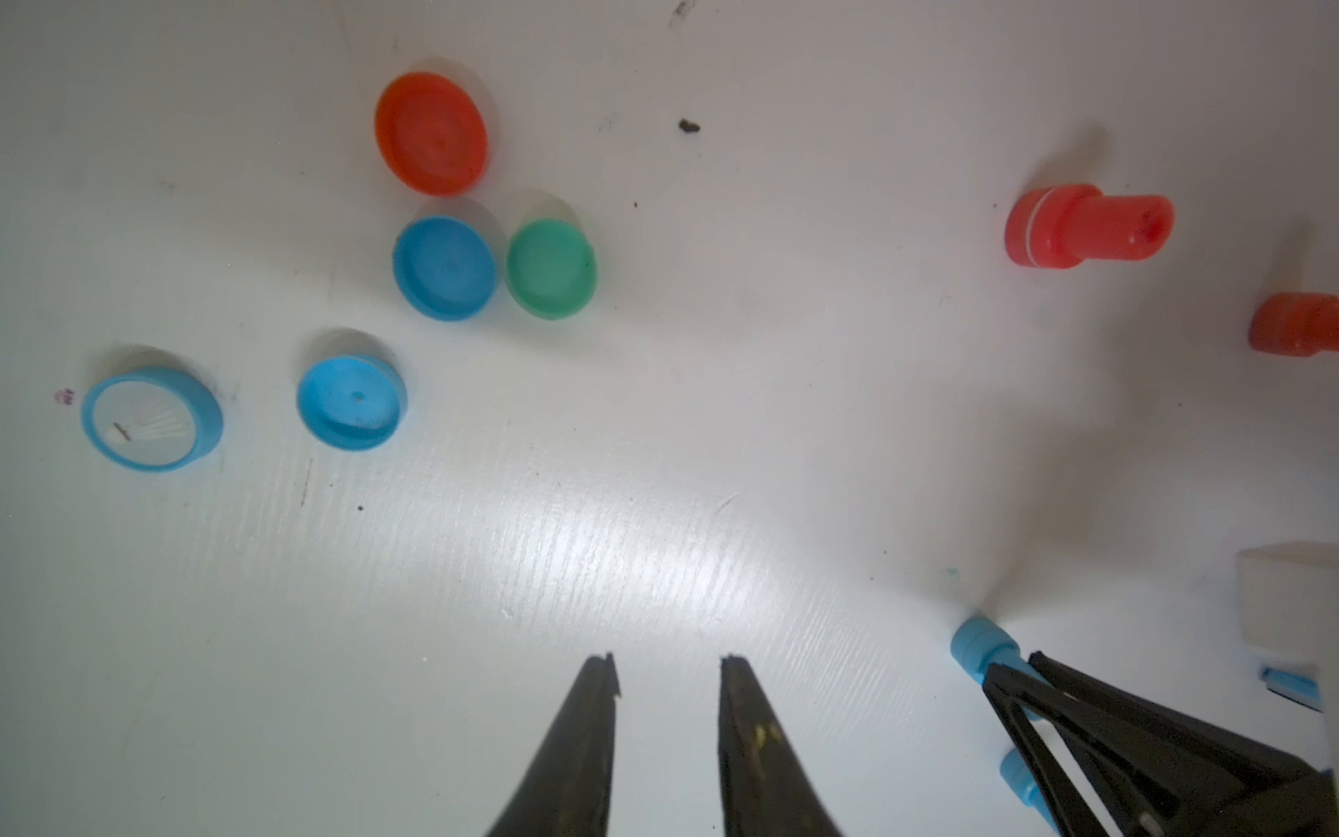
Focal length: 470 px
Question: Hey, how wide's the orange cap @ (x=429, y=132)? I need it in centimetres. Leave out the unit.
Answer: 2.7

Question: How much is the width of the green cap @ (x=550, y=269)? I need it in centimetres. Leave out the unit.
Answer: 2.6

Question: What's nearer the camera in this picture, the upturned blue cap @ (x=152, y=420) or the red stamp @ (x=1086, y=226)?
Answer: upturned blue cap

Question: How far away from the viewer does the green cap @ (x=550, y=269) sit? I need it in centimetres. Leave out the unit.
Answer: 13.8

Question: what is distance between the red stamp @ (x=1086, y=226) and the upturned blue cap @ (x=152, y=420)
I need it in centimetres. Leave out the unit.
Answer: 28.0

